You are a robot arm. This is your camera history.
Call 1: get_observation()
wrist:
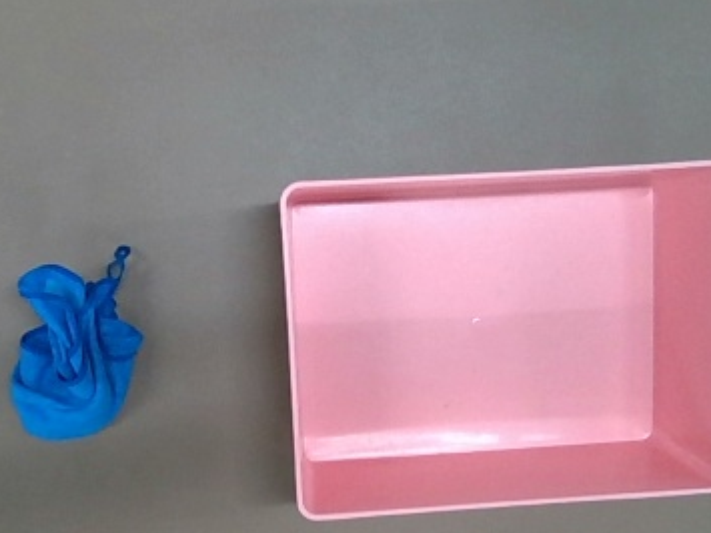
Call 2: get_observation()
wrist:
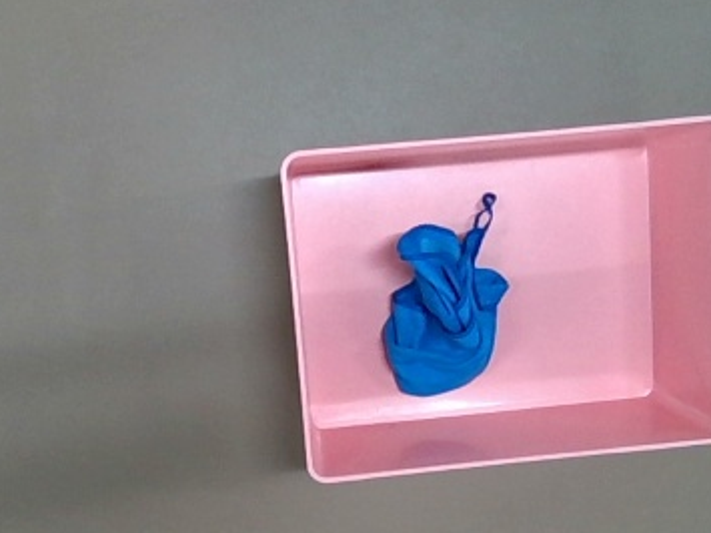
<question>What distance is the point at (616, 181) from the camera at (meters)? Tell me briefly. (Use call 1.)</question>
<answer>About 0.66 metres.</answer>
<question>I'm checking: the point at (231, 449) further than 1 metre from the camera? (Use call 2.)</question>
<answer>No.</answer>
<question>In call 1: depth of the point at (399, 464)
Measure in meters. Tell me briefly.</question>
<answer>The depth is 0.64 metres.</answer>
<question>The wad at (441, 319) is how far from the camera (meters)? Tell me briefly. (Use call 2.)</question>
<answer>The wad at (441, 319) sits about 0.63 metres away.</answer>
